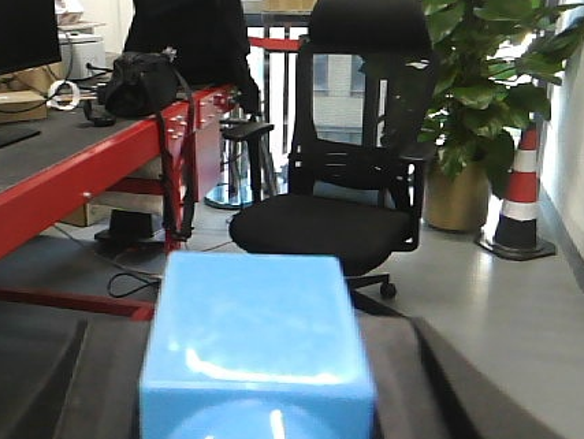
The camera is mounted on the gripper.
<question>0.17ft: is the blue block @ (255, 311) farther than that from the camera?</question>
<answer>yes</answer>
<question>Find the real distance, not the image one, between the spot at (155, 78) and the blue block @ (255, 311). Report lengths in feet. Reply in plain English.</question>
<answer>Close to 5.9ft.</answer>
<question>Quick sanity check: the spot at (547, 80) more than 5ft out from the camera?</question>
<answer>yes</answer>
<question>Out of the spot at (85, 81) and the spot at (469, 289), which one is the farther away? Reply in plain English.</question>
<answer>That would be the spot at (469, 289).</answer>
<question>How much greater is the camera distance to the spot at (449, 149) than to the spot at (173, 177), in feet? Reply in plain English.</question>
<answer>2.9ft farther.</answer>
